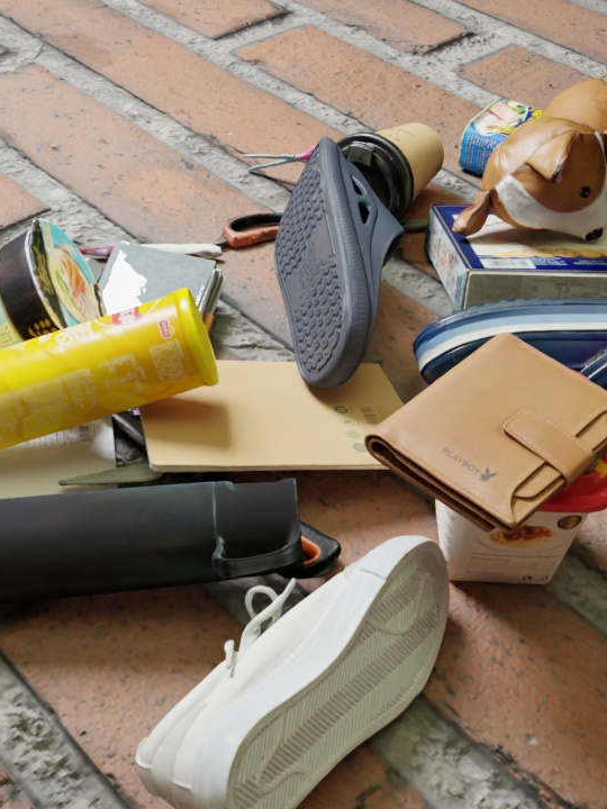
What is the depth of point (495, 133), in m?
1.05
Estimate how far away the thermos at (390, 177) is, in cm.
98.2
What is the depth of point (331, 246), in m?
0.82
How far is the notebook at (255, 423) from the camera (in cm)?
76.9
